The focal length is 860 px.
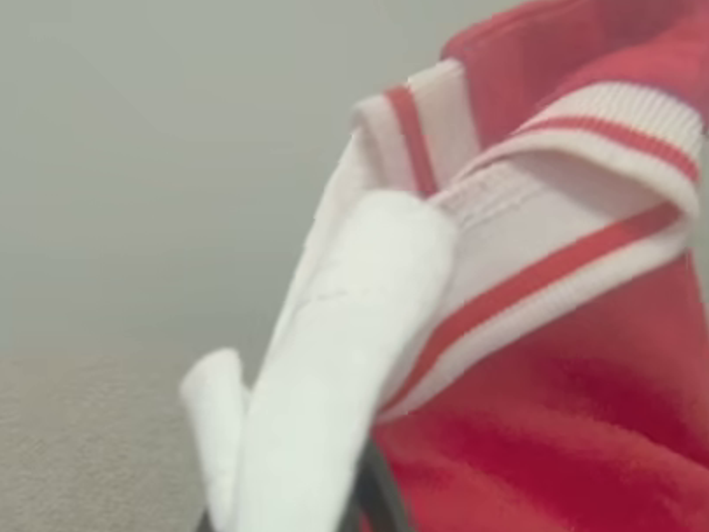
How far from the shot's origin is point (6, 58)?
81.2 centimetres

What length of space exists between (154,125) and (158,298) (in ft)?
0.594

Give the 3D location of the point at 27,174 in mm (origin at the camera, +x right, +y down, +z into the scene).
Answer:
(-331, -92, 863)

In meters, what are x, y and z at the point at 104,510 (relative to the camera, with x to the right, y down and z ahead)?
(-0.116, 0.111, 0.376)

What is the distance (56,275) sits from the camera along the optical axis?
90.7cm

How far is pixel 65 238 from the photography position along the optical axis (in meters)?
0.878

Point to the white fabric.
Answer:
(298, 529)

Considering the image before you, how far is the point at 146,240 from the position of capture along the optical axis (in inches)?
33.12

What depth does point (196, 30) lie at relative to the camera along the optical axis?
0.730 metres

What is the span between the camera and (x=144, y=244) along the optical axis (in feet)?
2.772

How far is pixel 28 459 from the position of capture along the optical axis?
439 millimetres

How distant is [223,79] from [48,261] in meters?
0.308

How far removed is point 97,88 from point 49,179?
0.397 feet

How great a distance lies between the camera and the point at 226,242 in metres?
0.806
